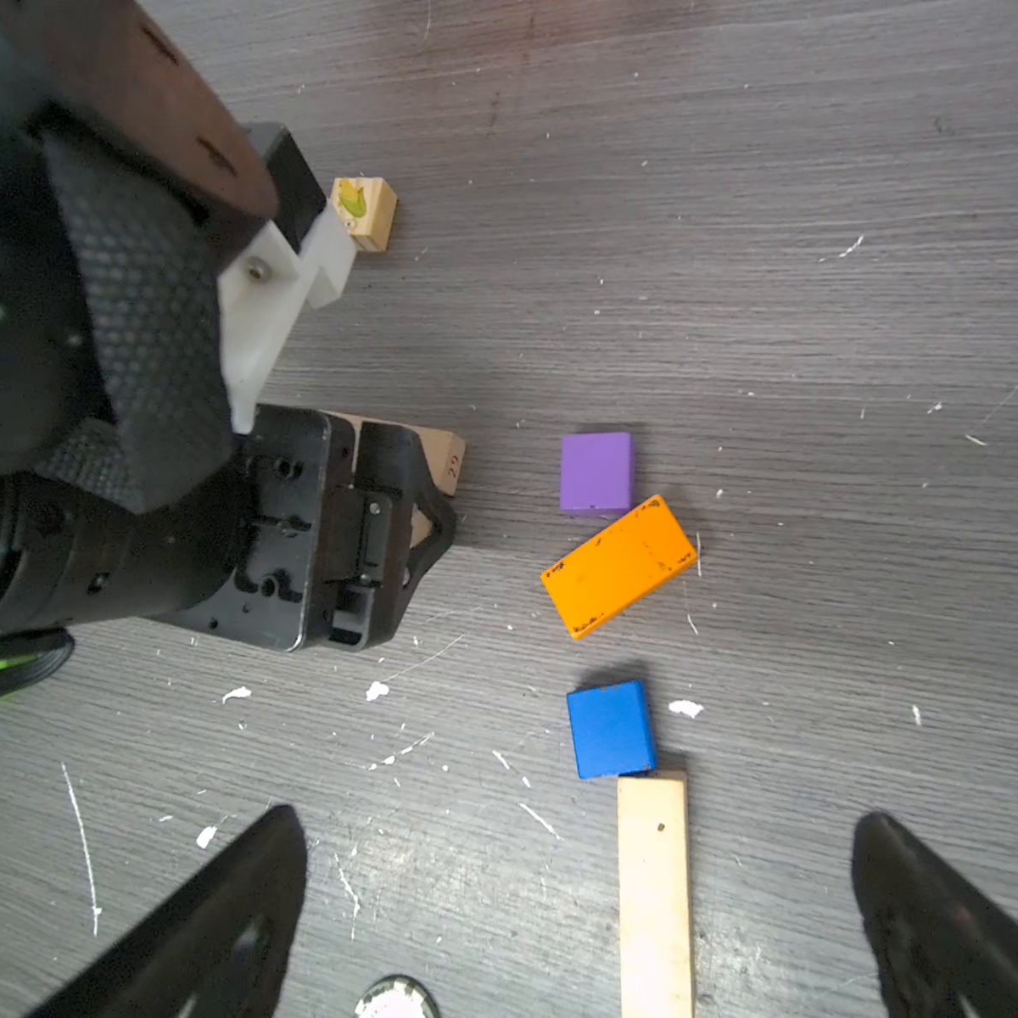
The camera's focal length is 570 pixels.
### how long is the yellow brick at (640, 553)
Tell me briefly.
Around 58 millimetres long.

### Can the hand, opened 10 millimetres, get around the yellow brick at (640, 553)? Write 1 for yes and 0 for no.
0

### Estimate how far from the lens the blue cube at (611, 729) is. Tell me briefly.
Roughly 215 millimetres from the viewpoint.

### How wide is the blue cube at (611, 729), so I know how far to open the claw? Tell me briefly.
30 millimetres or so.

